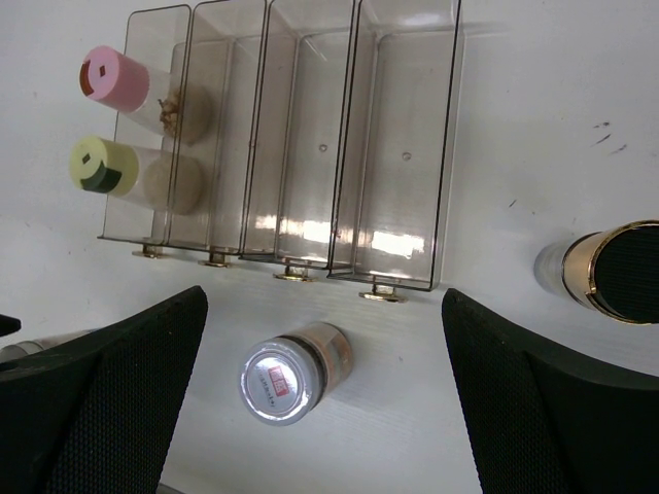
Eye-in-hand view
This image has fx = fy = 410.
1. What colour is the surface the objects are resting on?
White
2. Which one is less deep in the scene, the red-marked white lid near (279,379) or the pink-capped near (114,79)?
The red-marked white lid
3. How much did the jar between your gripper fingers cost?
I can't tell the jar's price from the photo.
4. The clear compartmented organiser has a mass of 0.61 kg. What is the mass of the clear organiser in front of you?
0.61 kg
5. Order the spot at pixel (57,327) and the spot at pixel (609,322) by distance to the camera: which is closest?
The spot at pixel (609,322)
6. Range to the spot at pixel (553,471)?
0.072 m
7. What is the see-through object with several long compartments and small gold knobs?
It is a clear plastic organiser made up of four long compartments.
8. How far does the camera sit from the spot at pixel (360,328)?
0.363 m
